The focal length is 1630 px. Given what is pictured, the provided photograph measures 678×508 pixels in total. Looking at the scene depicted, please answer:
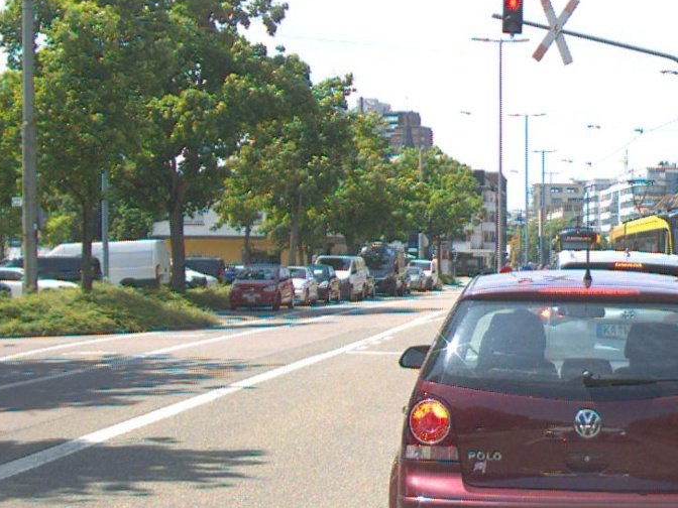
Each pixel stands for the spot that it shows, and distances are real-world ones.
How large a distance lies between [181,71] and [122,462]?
108 feet

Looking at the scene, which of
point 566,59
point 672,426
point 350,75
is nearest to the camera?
point 672,426

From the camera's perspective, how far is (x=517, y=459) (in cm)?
629

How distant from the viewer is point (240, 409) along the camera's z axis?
1702 cm

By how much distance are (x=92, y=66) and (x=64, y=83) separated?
225 cm

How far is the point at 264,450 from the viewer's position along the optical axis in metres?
13.5

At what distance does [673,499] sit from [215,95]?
152 feet

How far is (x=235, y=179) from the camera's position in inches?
2522

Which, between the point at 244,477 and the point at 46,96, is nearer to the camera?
the point at 244,477

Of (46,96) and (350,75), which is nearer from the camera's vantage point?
(46,96)

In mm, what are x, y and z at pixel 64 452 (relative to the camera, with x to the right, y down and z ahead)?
(-2114, 1477, 13183)

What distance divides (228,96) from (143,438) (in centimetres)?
3697

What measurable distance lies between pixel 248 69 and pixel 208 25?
1.82 m

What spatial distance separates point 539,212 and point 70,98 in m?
31.1

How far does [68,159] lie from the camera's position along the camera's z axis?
1652 inches

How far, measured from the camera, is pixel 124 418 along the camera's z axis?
52.8 ft

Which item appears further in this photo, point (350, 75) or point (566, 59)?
point (350, 75)

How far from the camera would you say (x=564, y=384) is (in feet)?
20.5

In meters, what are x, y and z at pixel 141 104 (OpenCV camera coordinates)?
(-5.76, -4.24, 49.98)

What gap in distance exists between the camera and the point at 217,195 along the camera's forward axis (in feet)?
182

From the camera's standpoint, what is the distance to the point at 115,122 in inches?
1737

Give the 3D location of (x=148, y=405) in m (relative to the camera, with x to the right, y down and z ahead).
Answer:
(-1.94, 1.51, 17.48)

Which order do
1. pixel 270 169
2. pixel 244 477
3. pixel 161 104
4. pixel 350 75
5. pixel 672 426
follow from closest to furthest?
1. pixel 672 426
2. pixel 244 477
3. pixel 161 104
4. pixel 270 169
5. pixel 350 75
